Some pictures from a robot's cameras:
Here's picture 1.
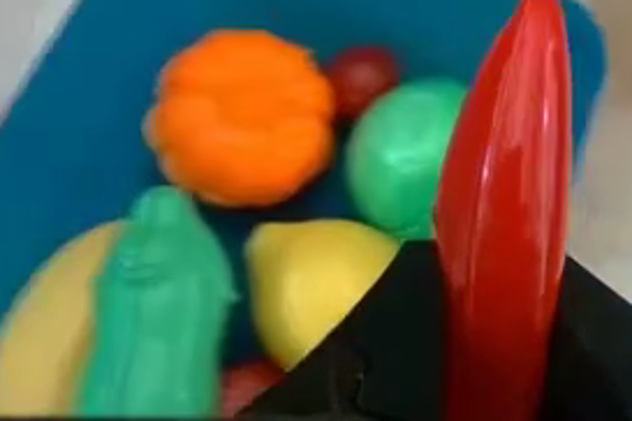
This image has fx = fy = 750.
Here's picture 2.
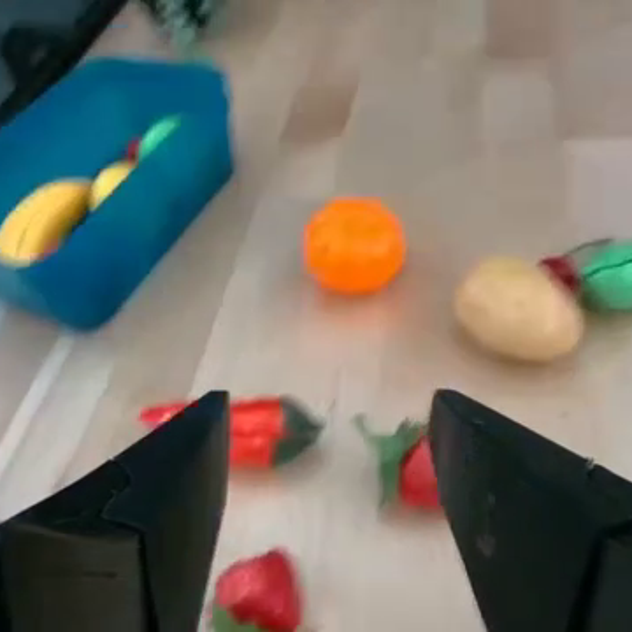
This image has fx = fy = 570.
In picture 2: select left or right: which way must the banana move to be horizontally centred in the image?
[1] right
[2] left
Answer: 1
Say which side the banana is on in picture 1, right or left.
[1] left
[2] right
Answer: 1
